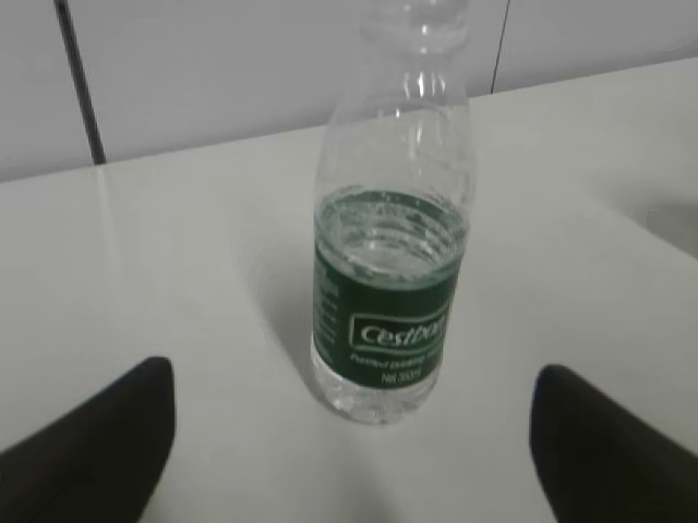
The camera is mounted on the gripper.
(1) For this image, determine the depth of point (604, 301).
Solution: 300 mm.
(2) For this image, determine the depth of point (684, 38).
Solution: 733 mm.
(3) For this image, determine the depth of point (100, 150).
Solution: 416 mm.
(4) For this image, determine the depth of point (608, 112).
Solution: 545 mm.
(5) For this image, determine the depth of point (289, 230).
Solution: 348 mm.
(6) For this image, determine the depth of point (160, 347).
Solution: 261 mm.
